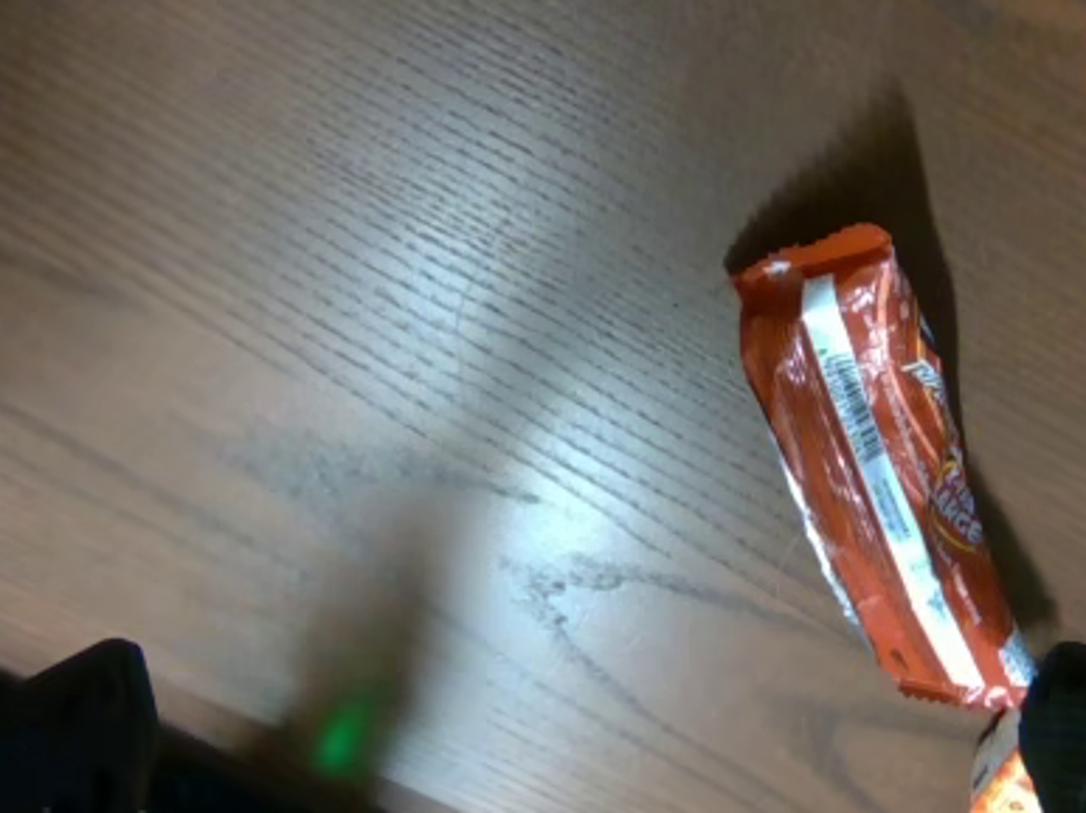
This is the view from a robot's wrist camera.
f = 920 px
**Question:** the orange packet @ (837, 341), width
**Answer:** Approx. 47 mm

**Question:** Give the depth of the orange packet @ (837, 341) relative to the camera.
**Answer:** Approx. 234 mm

